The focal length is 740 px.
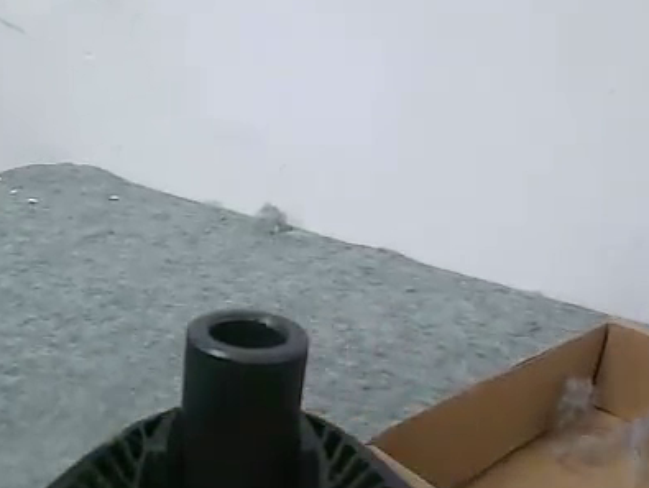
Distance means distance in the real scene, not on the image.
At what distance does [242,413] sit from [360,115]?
1.540ft

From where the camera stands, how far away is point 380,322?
1.407ft

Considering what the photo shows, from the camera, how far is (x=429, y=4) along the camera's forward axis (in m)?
0.511

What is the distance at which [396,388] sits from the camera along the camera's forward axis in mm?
353

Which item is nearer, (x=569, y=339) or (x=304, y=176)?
(x=569, y=339)

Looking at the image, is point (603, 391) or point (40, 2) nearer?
point (603, 391)

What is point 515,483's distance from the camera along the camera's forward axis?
28.7cm

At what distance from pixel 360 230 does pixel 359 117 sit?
88 mm

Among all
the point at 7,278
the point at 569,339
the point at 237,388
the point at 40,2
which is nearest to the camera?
the point at 237,388

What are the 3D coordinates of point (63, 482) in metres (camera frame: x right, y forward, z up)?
(-0.036, 0.100, -0.033)

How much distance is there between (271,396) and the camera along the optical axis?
113 millimetres

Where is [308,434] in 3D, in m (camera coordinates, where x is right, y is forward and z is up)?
(-0.003, 0.122, -0.032)

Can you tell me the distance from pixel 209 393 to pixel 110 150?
67.0 centimetres

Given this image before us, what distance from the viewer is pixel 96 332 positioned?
370mm

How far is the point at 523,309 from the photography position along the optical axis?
470mm

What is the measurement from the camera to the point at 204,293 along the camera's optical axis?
43.8cm

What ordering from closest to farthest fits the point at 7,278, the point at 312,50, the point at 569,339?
the point at 569,339 < the point at 7,278 < the point at 312,50

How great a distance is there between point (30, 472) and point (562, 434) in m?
0.217

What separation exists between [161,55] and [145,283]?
0.299 meters

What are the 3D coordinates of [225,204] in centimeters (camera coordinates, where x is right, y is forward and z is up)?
(-8.8, 66.0, 3.5)

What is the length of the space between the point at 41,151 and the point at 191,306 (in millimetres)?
481

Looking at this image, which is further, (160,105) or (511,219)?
(160,105)

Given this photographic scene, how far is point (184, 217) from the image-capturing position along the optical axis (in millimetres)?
607
